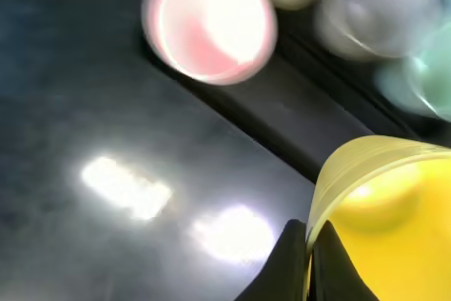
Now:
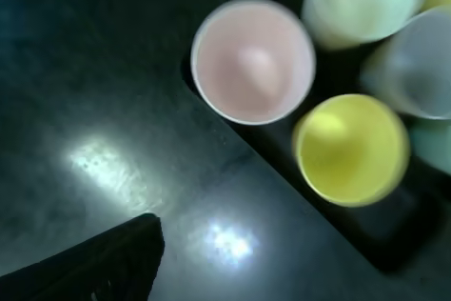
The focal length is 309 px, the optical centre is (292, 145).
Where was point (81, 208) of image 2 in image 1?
[69, 196]
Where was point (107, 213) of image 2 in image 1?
[95, 199]
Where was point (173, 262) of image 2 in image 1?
[166, 239]
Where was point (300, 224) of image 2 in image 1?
[287, 188]
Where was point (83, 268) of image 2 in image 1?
on the gripper
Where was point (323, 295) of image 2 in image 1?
hidden
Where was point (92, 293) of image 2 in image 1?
on the gripper
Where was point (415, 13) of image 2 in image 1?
out of view
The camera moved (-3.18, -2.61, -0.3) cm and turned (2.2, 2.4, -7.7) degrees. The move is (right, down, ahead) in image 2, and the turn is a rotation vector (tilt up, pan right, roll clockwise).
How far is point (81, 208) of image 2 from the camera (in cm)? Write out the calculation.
Match in image 1: (69, 196)
Lens distortion: small
Without the rotation = (69, 196) rotated by (-2.2, -2.4, 7.7) degrees = (42, 178)
Disparity in x = 42 - 81 = -39 px
Pixels from centre = 42 - 292 = -250 px
Depth = (focal length × move right - pixels from centre × move ahead) / disparity = (309 × (-3.18) - (-250) × (-0.3)) / (-39) = (-982.62 - 75) / (-39) = -1057.62 / (-39) = 27.1 cm
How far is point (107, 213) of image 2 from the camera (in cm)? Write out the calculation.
Match in image 1: (95, 199)
Lens distortion: small
Without the rotation = (95, 199) rotated by (-2.2, -2.4, 7.7) degrees = (69, 184)
Disparity in x = 69 - 107 = -38 px
Pixels from centre = 69 - 292 = -223 px
Depth = (focal length × move right - pixels from centre × move ahead) / disparity = (309 × (-3.18) - (-223) × (-0.3)) / (-38) = (-982.62 - 66.9) / (-38) = -1049.52 / (-38) = 27.6 cm
